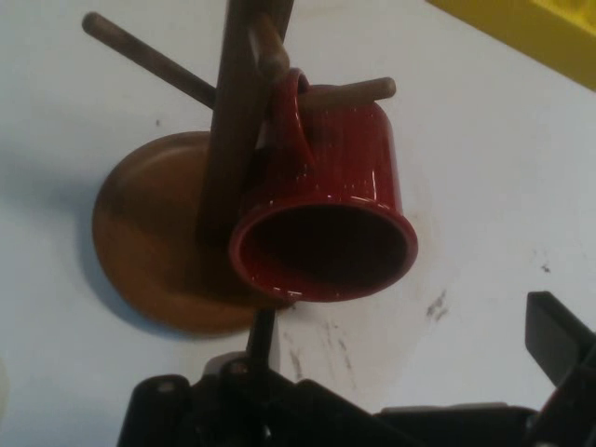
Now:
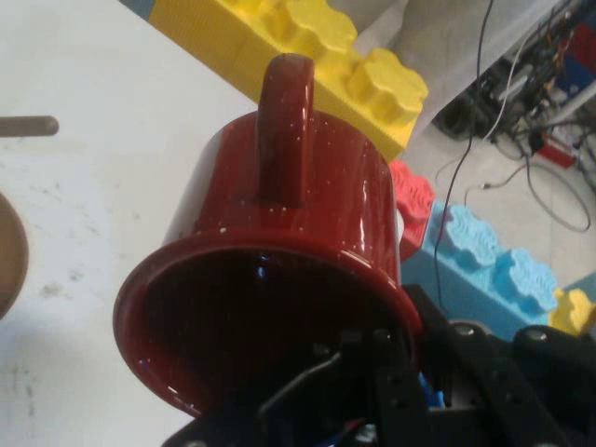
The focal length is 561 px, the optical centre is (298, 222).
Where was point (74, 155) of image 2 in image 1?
hidden
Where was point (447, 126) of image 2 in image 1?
out of view
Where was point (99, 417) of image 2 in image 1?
[408, 366]
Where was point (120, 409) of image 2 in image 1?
[425, 358]
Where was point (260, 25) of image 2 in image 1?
out of view
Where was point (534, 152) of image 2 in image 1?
out of view
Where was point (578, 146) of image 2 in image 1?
out of view
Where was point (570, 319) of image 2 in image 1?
out of view
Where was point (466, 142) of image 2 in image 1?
out of view
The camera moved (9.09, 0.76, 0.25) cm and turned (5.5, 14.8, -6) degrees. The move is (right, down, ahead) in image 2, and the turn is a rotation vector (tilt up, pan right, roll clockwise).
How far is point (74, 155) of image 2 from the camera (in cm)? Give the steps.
Match in image 1: hidden, so can't triangulate
Estimated depth ≈ 45.5 cm
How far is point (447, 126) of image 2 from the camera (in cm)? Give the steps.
Match in image 1: out of view, so can't triangulate
Estimated depth ≈ 196.0 cm
